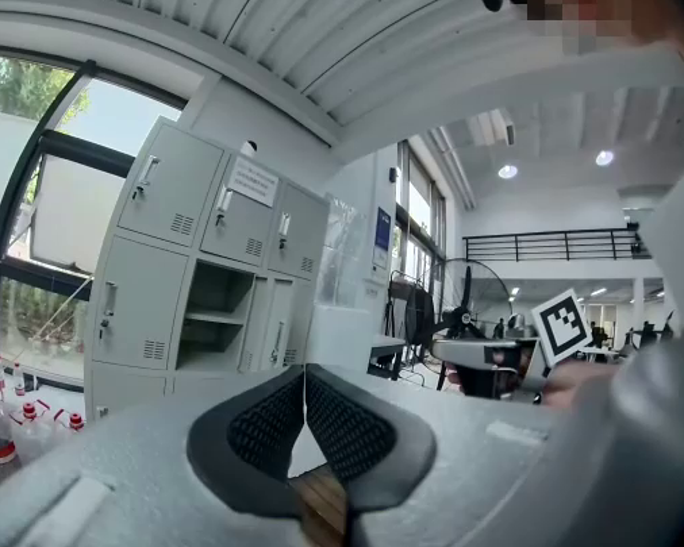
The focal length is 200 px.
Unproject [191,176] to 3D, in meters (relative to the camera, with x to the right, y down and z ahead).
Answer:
(-0.537, -0.357, 0.570)

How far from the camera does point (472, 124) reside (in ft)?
12.368

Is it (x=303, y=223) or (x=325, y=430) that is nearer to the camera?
(x=325, y=430)

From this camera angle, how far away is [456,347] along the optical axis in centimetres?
23.0

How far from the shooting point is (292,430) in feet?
0.291

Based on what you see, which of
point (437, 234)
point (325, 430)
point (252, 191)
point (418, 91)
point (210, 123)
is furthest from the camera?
point (437, 234)

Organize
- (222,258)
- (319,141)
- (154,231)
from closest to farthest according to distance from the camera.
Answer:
1. (154,231)
2. (222,258)
3. (319,141)

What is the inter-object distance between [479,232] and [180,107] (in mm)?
7644

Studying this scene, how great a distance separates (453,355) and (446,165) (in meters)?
6.255

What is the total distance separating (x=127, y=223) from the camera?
0.423 meters

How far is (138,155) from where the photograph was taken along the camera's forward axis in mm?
419

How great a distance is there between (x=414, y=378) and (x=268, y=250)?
3.008 meters

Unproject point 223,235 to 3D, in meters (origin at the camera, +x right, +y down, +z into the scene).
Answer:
(-0.439, -0.142, 0.674)

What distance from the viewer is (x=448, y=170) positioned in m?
5.139

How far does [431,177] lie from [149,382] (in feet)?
21.213

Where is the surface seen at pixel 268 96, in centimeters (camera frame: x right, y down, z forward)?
(-51.5, -136.1, 117.9)

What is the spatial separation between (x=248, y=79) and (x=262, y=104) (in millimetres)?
234

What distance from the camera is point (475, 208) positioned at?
6.280m

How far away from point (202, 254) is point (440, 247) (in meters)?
5.733

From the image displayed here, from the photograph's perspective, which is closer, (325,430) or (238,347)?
(325,430)

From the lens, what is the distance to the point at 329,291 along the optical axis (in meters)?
1.304

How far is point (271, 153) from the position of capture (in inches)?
51.15

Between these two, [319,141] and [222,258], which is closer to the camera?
[222,258]
